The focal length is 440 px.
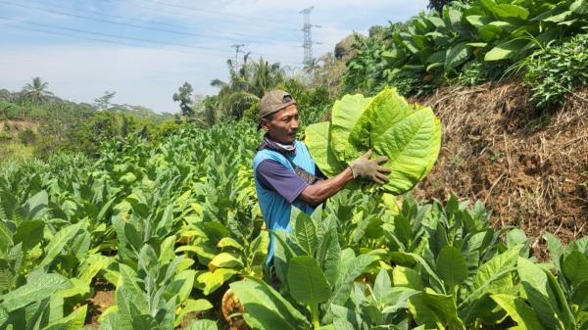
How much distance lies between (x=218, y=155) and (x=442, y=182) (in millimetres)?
2659

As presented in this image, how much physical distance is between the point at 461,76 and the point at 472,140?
111cm

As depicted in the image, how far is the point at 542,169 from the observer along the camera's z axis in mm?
3529

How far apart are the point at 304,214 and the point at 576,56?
10.4 ft

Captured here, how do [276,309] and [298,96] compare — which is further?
[298,96]

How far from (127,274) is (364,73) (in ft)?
25.5

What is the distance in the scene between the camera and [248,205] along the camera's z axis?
149 inches

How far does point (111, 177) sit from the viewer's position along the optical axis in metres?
5.96

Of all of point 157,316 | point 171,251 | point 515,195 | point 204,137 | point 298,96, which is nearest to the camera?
point 157,316

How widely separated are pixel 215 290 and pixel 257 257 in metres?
0.39

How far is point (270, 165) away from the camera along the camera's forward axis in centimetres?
217

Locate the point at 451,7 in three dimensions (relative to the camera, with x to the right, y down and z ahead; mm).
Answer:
(2177, -2184, 6160)

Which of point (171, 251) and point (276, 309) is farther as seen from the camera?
point (171, 251)

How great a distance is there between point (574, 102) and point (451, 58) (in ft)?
6.26

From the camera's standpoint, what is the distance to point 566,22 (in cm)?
410

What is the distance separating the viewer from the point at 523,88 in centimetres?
411

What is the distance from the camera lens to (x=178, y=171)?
5.86 meters

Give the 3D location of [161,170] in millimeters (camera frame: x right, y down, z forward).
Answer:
(-1745, 77, 5848)

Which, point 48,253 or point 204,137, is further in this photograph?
point 204,137

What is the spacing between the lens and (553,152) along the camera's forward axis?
3471 mm

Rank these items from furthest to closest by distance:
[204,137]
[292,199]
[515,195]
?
[204,137] → [515,195] → [292,199]

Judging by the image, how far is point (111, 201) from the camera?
4055 mm

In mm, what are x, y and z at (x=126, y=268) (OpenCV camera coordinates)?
(-818, 509, 2180)
